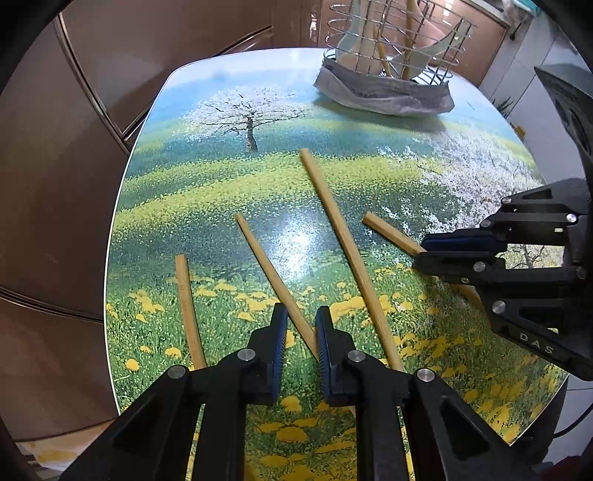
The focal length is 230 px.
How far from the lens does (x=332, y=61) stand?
149 millimetres

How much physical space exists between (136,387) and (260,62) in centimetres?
36.1

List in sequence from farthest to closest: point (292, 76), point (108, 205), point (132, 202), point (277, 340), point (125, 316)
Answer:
1. point (108, 205)
2. point (292, 76)
3. point (132, 202)
4. point (125, 316)
5. point (277, 340)

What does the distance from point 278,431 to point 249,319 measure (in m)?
0.07

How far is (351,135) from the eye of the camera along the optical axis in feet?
0.59

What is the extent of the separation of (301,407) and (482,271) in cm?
12.7

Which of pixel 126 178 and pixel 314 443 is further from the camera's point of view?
pixel 126 178

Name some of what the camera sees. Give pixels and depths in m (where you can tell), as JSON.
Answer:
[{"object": "stick", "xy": [389, 232], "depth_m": 0.146}, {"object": "long chopstick", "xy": [341, 236], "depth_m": 0.143}, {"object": "landscape-print table", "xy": [208, 177], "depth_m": 0.158}, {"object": "wire utensil holder", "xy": [392, 40]}, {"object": "grey cloth", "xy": [385, 96], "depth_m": 0.164}]

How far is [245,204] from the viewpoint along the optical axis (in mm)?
151

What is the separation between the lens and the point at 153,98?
0.23 metres

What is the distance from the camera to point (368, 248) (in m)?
0.14

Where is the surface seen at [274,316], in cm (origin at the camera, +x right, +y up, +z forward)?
(-1.3, -3.1, 10.8)

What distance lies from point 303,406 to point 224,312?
7.3 cm

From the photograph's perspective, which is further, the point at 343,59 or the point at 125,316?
the point at 343,59

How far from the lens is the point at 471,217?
15.9cm

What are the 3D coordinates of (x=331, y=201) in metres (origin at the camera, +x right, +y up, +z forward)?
(0.020, 0.034, 0.151)

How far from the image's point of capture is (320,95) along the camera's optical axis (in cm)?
20.0

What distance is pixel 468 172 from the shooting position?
17.7 centimetres
